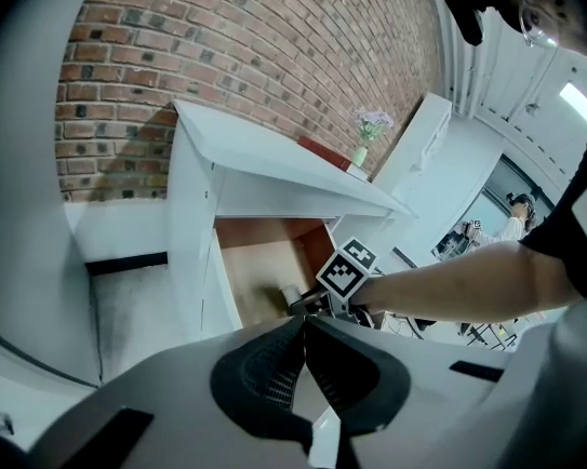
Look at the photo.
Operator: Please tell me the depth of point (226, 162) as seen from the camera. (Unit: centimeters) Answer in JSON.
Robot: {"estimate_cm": 9.8}
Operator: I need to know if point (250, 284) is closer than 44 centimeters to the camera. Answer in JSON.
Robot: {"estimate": true}
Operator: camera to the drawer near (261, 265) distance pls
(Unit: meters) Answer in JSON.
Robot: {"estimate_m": 0.368}
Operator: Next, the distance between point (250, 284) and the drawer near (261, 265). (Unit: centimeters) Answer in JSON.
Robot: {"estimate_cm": 5.6}
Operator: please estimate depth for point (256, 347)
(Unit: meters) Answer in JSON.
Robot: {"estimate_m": 0.066}
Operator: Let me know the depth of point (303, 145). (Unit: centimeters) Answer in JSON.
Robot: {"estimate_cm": 58.4}
